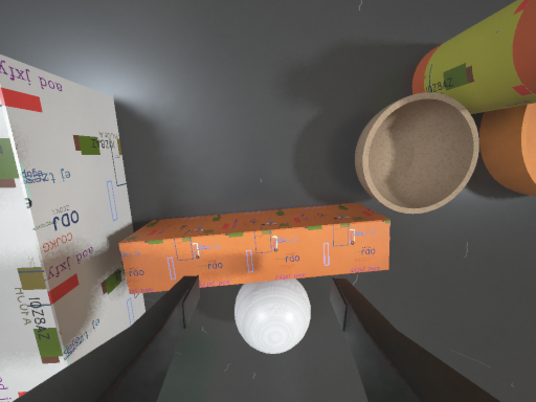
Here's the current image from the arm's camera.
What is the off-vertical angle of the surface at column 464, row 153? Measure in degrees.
4
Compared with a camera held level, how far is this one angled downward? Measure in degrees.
78
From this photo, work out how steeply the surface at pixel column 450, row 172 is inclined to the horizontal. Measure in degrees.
80
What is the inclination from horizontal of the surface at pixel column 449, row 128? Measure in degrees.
77
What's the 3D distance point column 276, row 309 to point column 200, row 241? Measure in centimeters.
8
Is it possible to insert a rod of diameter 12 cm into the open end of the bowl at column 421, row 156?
nope
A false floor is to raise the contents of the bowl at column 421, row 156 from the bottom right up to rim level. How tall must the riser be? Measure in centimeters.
4
